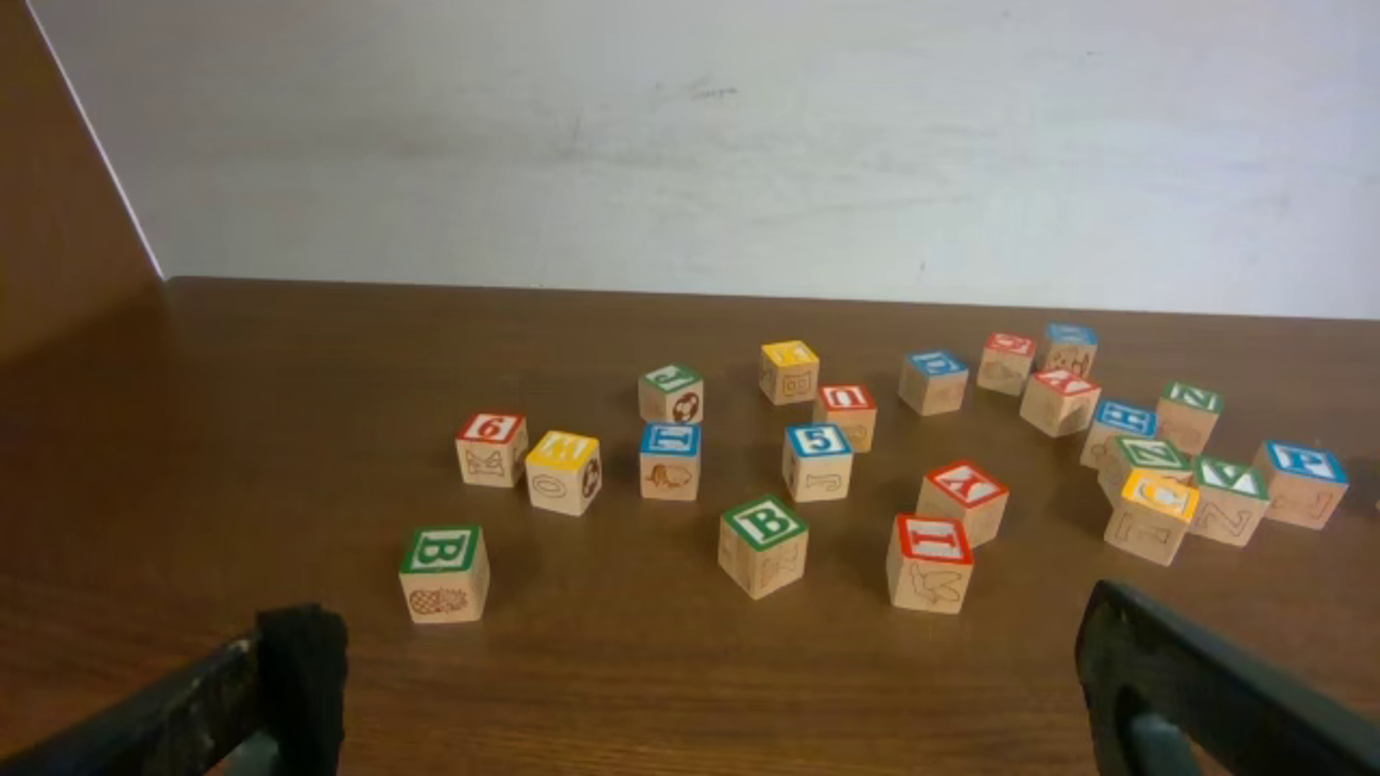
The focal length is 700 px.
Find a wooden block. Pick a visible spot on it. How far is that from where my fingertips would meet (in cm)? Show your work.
Where the fingertips would meet: at (683, 637), depth ≈ 9.5 cm
Wooden block: at (443, 574), depth ≈ 29.5 cm
Forward = object depth - fingertip depth = 29.5 - 9.5 = 20.0 cm
Right of the fingertips ≈ -10.4 cm
Down from the fingertips ≈ 4.4 cm
Straight-line distance = √(forward² + right² + down²) = √(20.0² + (-10.4)² + 4.4²) = 23.0 cm
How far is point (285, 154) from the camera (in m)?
0.594
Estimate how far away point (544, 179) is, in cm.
58.7
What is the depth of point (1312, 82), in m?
0.502
